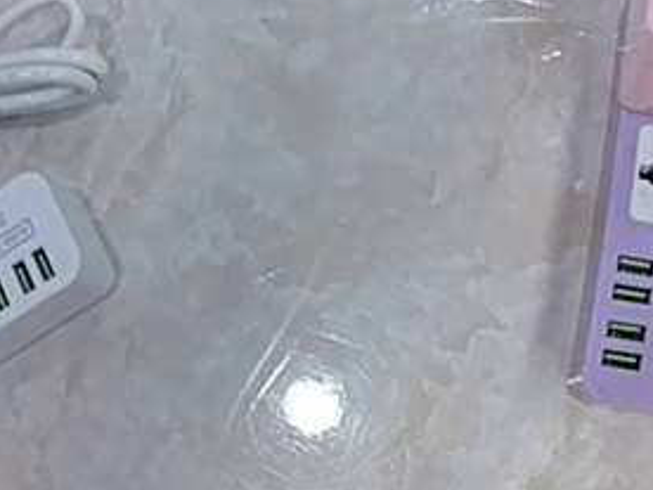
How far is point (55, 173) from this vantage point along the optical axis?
33.4 cm

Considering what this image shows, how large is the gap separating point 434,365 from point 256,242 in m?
0.080

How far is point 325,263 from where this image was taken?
309 mm

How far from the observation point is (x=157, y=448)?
306 millimetres

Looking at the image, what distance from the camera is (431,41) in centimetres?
31.9

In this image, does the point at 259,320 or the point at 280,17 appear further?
the point at 280,17

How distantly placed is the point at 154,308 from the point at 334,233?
7.5cm

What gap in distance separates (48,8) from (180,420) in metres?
0.172

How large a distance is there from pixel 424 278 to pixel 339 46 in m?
0.098

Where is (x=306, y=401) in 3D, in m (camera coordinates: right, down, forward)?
(-0.008, 0.057, 0.301)

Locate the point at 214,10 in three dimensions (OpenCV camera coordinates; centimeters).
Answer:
(-4.7, -9.7, 33.7)

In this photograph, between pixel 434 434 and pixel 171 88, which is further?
pixel 171 88

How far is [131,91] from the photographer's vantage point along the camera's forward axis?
0.336 meters

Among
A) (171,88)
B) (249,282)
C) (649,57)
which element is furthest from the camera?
(171,88)

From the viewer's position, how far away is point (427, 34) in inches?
12.58

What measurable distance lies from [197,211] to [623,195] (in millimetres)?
158

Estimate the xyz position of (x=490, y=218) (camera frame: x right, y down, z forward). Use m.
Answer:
(0.060, -0.009, 0.302)

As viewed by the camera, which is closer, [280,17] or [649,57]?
[649,57]

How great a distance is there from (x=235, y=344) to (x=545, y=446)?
11.8 cm

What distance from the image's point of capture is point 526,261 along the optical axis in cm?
29.7

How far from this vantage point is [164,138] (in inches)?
12.96

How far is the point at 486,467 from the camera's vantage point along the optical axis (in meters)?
0.286

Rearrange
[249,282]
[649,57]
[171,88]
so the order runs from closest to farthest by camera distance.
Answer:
[649,57]
[249,282]
[171,88]
